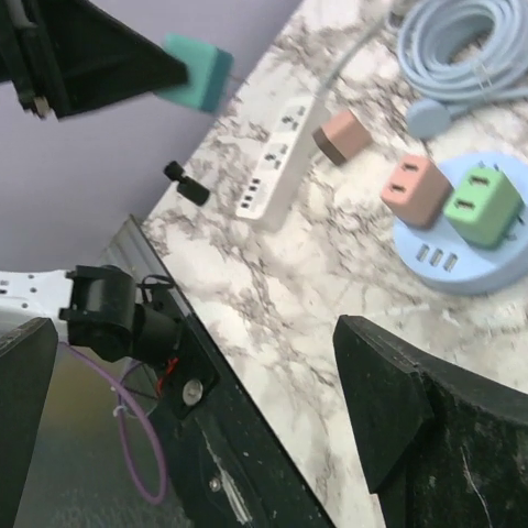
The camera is 0.358 metres above the table.
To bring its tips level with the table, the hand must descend 0.265 metres.
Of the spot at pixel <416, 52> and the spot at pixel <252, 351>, the spot at pixel <416, 52> is higher.
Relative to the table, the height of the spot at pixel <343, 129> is 0.037 metres.
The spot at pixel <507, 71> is 0.022 metres above the table.
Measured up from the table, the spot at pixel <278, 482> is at 0.000 metres.
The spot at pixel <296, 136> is 0.031 metres above the table.
